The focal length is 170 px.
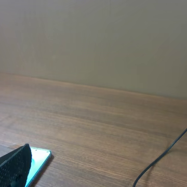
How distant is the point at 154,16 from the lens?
50.3 cm

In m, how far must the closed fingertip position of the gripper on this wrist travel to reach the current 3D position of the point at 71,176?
0.242

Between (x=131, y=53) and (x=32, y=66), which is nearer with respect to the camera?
(x=131, y=53)

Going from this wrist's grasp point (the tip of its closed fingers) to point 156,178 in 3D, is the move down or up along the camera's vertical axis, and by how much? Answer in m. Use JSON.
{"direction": "down", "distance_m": 0.117}

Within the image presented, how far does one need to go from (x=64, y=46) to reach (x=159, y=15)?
364 mm

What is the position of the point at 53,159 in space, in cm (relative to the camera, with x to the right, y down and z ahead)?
(-7.8, 13.0, 34.2)

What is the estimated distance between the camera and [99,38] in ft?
1.981

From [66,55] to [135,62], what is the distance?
27.8 cm

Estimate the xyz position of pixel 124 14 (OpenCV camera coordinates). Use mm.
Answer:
(103, -257, 536)

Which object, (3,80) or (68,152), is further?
(3,80)

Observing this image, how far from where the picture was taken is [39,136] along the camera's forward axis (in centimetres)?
41.1

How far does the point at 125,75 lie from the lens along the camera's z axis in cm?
62.0

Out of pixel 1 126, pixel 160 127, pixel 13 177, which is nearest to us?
pixel 13 177

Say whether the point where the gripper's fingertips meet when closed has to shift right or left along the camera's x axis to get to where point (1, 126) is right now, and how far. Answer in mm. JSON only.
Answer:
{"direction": "left", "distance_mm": 240}

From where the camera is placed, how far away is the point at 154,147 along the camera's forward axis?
14.04 inches

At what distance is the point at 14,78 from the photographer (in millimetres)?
789

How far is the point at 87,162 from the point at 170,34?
0.443 meters

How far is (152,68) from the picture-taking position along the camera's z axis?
0.571 meters

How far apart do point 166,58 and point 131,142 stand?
0.323 m

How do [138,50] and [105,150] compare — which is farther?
[138,50]

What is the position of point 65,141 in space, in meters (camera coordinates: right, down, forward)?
(-0.062, 0.108, 0.390)

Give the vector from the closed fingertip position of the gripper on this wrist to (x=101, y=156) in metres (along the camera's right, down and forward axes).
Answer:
(0.005, 0.093, 0.250)

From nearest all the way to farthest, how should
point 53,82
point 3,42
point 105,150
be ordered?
point 105,150 → point 53,82 → point 3,42

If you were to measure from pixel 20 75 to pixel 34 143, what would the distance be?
51.2 centimetres

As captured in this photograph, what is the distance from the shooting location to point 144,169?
1.005 ft

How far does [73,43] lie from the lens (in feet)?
2.137

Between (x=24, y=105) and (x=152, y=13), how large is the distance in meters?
0.493
